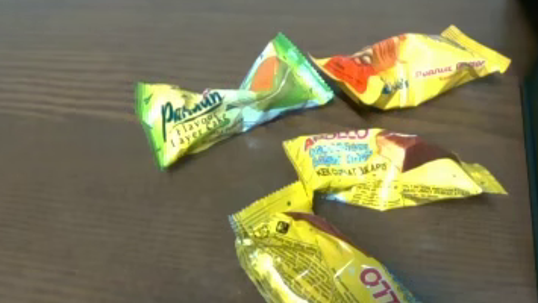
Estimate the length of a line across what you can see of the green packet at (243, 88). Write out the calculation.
Real span ≈ 11.3 cm
Edges: (144, 128), (309, 62)
Apparent span = √((309 − 144)² + (128 − 62)²) = 178 px
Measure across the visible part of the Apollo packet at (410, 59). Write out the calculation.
Real span ≈ 4.5 cm
Edges: (404, 34), (422, 101)
Apparent span = √((422 − 404)² + (101 − 34)²) = 69 px
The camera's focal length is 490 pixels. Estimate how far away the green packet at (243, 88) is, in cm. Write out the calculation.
Distance from the camera = focal length × real span / apparent span = 490 × 11.3 / 178 = 31.1 cm
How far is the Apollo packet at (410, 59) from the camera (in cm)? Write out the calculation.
Distance from the camera = focal length × real span / apparent span = 490 × 4.5 / 69 = 32.0 cm
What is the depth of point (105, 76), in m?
0.372
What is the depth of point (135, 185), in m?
0.296
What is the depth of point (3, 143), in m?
0.330
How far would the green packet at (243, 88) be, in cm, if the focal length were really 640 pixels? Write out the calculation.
Distance from the camera = focal length × real span / apparent span = 640 × 11.3 / 178 = 40.6 cm
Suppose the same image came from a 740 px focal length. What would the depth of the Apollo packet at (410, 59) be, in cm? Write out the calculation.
Distance from the camera = focal length × real span / apparent span = 740 × 4.5 / 69 = 48.3 cm
